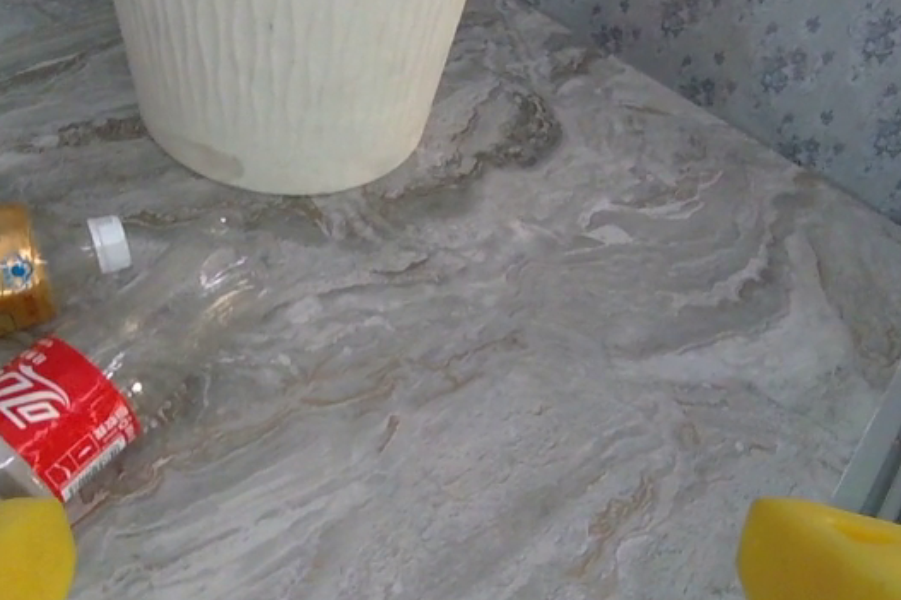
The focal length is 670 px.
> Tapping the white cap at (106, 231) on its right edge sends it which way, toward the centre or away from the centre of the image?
away from the centre
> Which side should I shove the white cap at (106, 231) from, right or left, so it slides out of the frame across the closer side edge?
right
